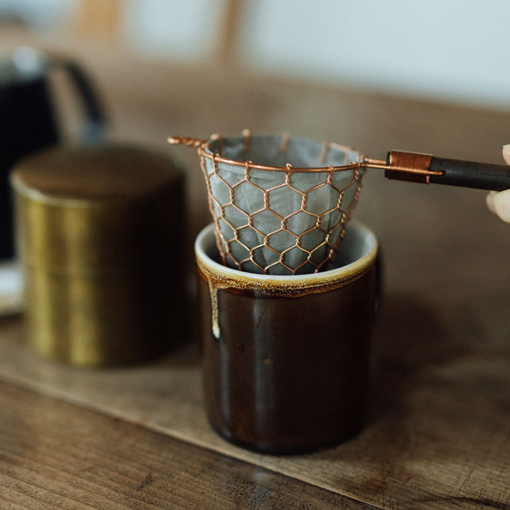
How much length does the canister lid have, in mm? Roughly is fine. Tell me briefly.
Approximately 92 mm.
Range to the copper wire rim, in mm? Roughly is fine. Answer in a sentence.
The camera is 443 mm from the copper wire rim.
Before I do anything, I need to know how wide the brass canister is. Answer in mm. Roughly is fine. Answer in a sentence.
I'd put it at 88 mm.
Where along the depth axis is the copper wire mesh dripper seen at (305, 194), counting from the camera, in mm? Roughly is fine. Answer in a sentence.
I'd say 451 mm.
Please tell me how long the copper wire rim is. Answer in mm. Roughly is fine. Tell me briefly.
About 93 mm.
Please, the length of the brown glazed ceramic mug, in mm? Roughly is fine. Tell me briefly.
Best guess, 116 mm.
